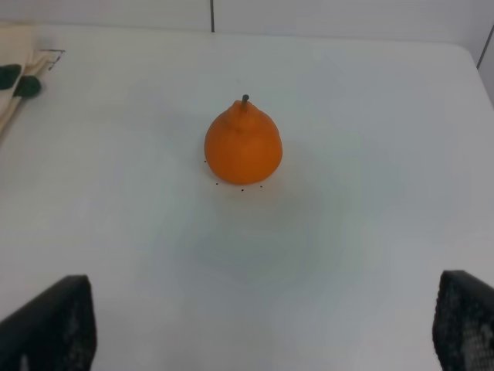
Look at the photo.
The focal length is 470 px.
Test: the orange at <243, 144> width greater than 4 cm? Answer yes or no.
yes
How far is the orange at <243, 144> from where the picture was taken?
Close to 44.2 cm.
